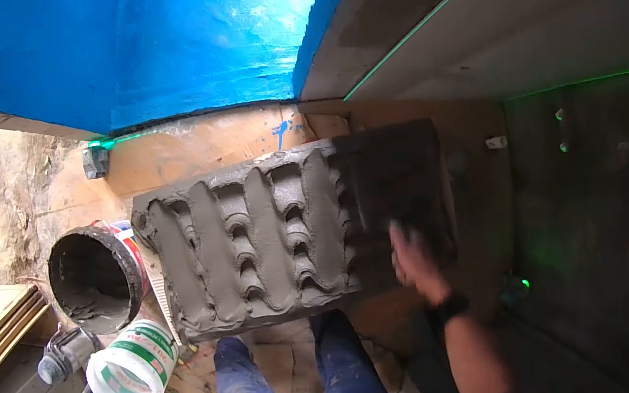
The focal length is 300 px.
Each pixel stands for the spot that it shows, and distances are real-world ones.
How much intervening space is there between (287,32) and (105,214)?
0.948 m

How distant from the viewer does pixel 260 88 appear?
0.932 m

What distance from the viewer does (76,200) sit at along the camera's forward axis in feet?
2.810

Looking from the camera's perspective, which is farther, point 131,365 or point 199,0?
point 199,0

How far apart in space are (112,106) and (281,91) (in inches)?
24.52

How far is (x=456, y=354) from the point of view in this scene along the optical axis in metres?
0.349

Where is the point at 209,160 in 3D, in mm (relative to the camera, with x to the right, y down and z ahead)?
(-352, -125, 946)

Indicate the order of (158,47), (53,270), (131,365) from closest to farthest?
(53,270) → (131,365) → (158,47)

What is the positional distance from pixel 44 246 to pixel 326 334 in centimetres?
117.6

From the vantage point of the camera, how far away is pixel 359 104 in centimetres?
98.9

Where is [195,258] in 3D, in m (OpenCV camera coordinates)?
(-0.261, 0.136, 0.601)

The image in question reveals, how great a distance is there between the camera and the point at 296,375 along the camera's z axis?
1032 mm

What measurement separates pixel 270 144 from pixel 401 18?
0.625 metres

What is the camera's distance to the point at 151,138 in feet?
2.954

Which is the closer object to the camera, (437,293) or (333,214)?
(437,293)

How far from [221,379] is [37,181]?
1.072 m

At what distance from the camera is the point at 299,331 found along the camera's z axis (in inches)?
39.59

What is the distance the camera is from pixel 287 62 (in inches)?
37.66

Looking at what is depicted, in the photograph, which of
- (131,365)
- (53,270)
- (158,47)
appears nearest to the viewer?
(53,270)

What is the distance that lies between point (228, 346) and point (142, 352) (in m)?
0.296

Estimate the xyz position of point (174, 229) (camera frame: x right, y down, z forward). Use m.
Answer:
(-0.309, 0.069, 0.594)

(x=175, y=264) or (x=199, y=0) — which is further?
(x=199, y=0)

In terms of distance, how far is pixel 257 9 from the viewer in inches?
37.02
